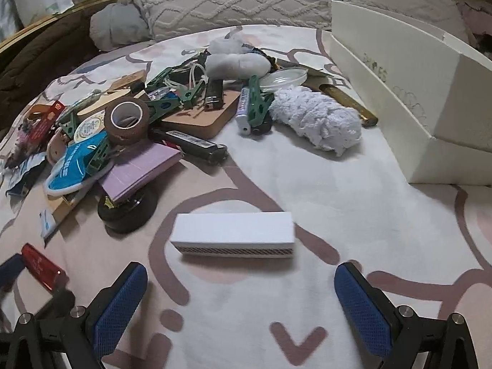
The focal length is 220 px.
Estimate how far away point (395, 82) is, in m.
0.14
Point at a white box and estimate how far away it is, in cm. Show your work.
Pixel: (227, 234)
Opposite edges: (170, 236), (294, 234)
Size in pixels = √((294 - 170)² + (236 - 234)²) = 124 px
True size ≈ 6.5 cm
Depth = focal length × true size / size in pixels = 220 × 6.5 / 124 = 11.5 cm
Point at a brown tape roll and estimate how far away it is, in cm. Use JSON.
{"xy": [127, 113], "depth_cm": 16.6}
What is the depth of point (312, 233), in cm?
12.8
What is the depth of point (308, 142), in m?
0.18
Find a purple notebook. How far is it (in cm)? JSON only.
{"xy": [145, 160], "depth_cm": 16.4}
